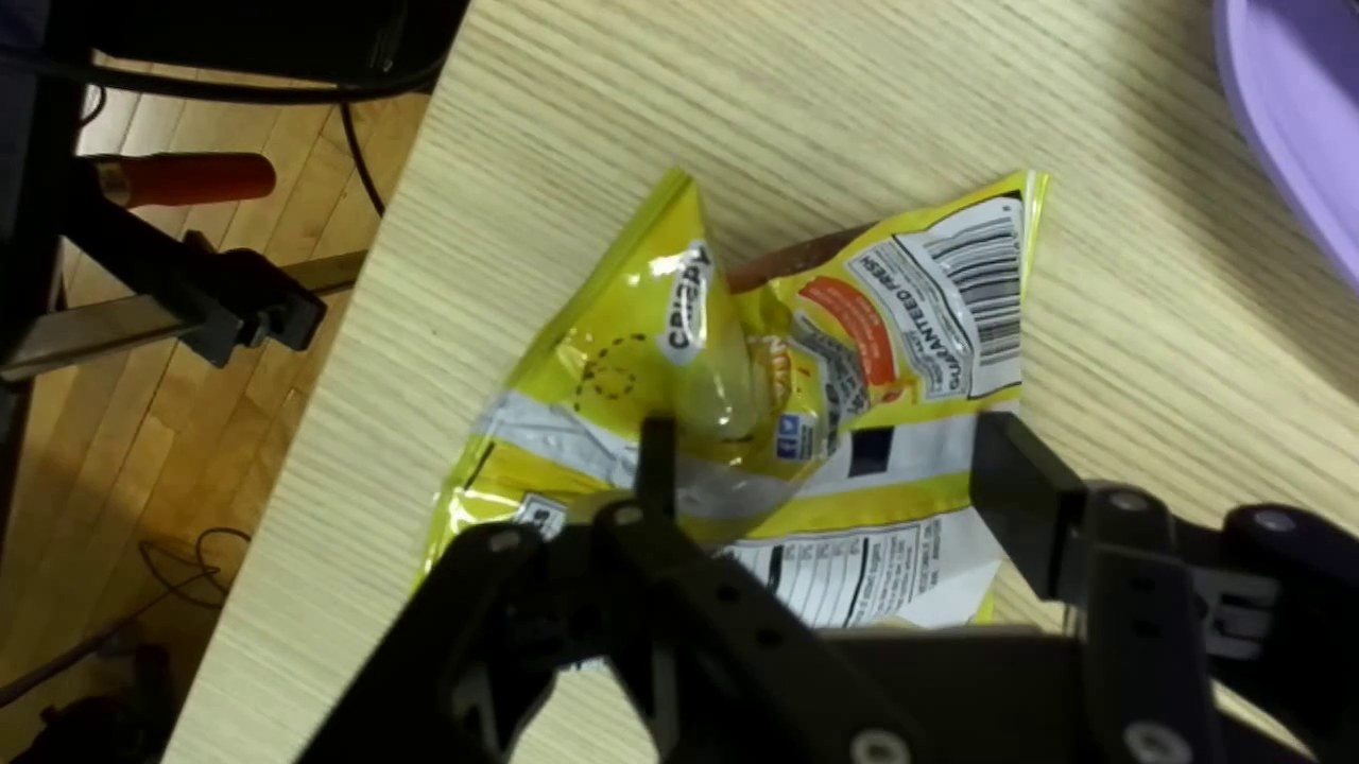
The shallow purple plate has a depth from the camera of seventeen centimetres.
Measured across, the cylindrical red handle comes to two centimetres.
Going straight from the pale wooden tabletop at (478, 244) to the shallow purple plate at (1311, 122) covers twenty-one centimetres.
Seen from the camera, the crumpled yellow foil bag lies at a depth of sixteen centimetres.
